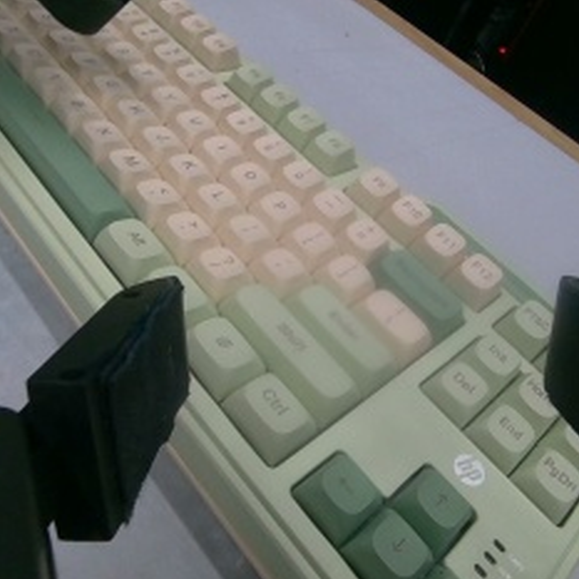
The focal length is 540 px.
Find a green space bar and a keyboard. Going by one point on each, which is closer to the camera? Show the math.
Green space bar: at (85, 195), depth: about 17.9 cm
Keyboard: at (393, 470), depth: about 15.3 cm
Comparison: 15.3 < 17.9
Answer: keyboard
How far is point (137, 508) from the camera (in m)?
0.14
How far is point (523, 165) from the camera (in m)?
0.38
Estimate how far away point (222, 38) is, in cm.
26.8
